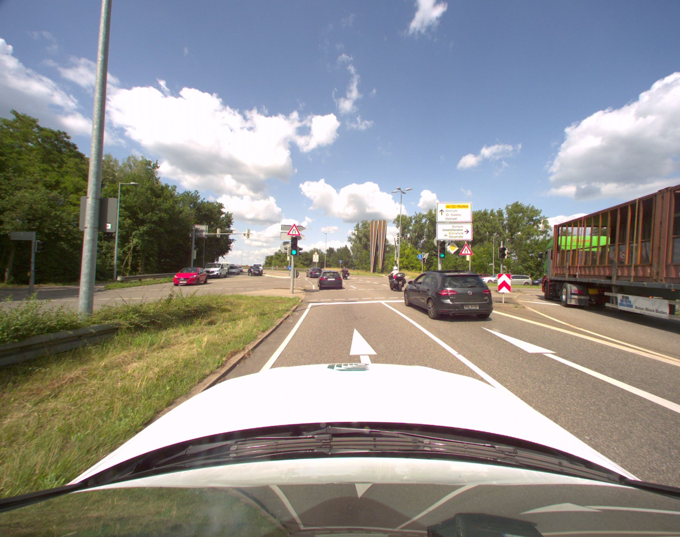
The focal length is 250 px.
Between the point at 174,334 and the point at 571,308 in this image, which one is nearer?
the point at 174,334

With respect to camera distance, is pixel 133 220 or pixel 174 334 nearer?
pixel 174 334

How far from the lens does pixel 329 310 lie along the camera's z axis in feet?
31.2

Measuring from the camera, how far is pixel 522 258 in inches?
2869

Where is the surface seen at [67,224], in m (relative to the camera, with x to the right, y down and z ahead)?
(-18.67, -2.83, 17.13)

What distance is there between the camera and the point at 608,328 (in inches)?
261

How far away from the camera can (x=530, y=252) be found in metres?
70.4

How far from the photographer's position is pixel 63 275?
19757 millimetres

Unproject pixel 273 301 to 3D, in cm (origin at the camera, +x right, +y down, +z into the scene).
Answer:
(-320, 151, 1142)

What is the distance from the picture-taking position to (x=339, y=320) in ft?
25.2

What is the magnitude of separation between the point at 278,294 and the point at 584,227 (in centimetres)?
1463

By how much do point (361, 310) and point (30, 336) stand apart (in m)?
7.75

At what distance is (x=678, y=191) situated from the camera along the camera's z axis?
22.4 ft

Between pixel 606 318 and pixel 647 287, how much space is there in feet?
4.61

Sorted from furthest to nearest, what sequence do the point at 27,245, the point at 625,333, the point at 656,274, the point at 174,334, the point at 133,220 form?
the point at 133,220 > the point at 27,245 > the point at 656,274 > the point at 625,333 > the point at 174,334

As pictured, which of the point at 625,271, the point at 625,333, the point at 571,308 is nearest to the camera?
the point at 625,333

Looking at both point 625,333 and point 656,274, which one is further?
point 656,274

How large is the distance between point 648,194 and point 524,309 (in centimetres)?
474

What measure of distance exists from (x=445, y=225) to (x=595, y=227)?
24.8ft

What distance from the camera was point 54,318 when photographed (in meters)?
3.58

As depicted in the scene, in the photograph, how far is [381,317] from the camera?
7.97 metres

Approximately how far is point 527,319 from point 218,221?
41.6 metres

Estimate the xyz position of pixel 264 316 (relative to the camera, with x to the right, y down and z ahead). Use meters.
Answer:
(-2.38, 1.44, 7.51)
